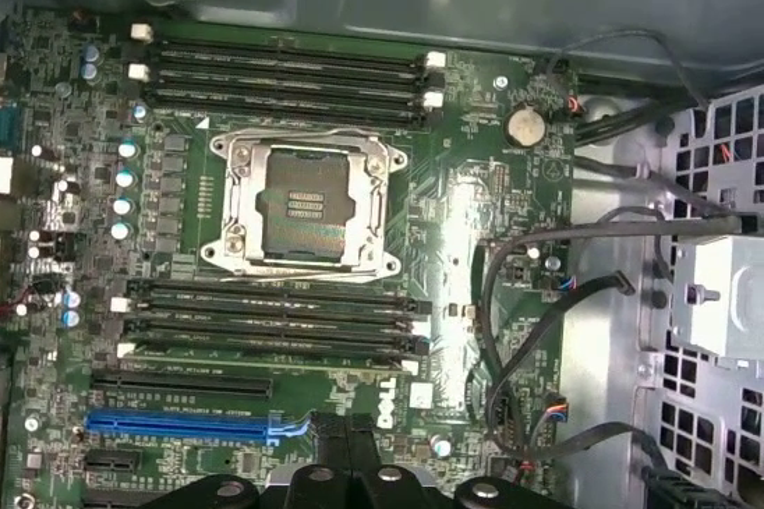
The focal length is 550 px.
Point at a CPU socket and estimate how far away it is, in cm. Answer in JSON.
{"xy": [304, 215], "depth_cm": 28.8}
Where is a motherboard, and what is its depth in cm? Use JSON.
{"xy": [257, 209], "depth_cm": 28.6}
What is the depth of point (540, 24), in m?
0.265
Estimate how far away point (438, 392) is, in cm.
29.3
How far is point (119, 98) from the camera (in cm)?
28.7
